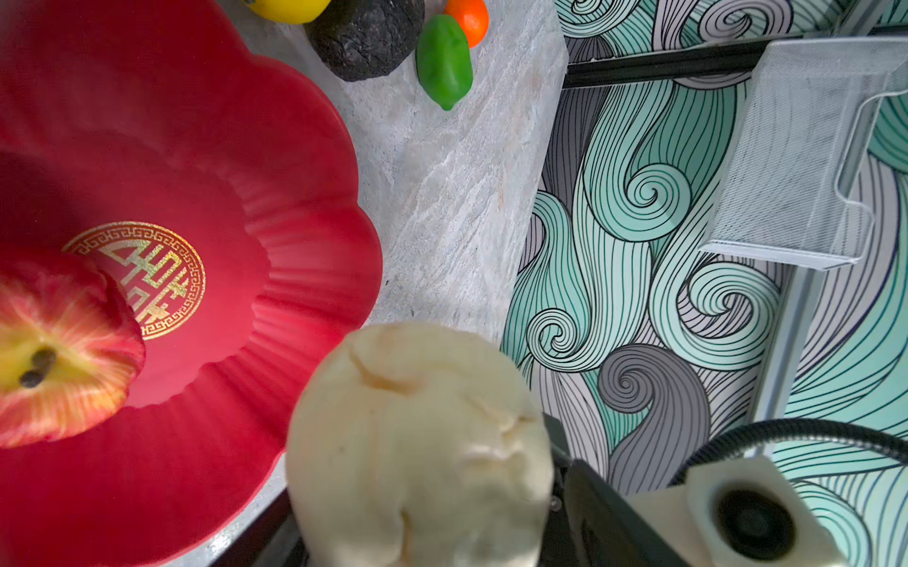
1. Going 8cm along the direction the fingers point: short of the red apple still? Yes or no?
No.
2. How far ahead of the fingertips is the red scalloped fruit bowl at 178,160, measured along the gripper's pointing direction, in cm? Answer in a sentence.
The gripper's remaining advance to be level with the red scalloped fruit bowl is 12.2cm.
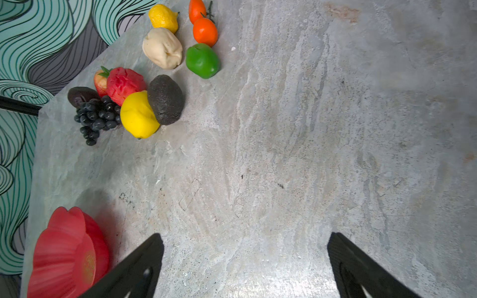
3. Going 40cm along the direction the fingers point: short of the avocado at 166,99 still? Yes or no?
No.
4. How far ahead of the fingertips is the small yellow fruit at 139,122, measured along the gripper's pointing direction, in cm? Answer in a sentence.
The gripper's remaining advance to be level with the small yellow fruit at 139,122 is 22.9cm.
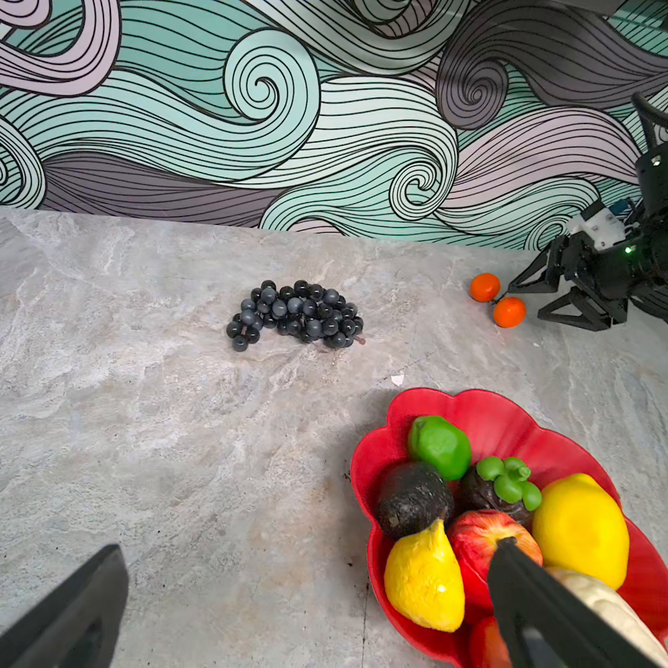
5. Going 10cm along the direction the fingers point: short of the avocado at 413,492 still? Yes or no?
Yes.
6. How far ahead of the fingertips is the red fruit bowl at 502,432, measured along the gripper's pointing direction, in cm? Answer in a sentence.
The gripper's remaining advance to be level with the red fruit bowl is 24.2cm.
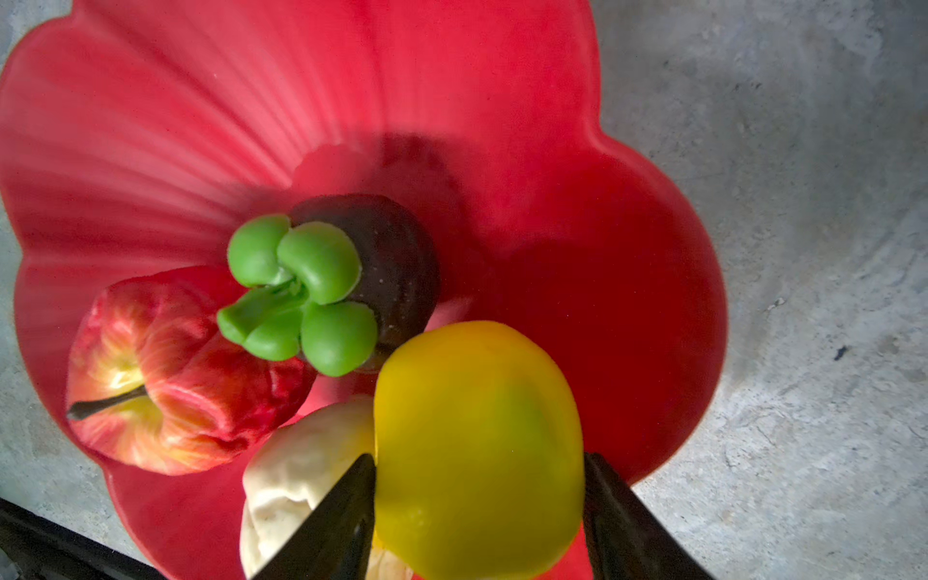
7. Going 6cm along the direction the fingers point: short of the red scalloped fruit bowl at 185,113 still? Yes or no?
Yes.
